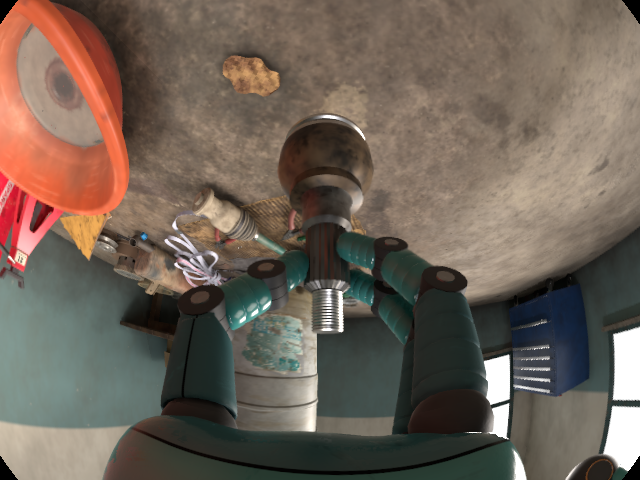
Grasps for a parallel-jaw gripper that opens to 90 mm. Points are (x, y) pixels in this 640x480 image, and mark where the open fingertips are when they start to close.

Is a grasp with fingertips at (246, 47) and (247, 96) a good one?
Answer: Yes

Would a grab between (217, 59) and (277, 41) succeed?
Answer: No

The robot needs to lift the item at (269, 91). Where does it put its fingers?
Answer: [[246, 98], [252, 44]]

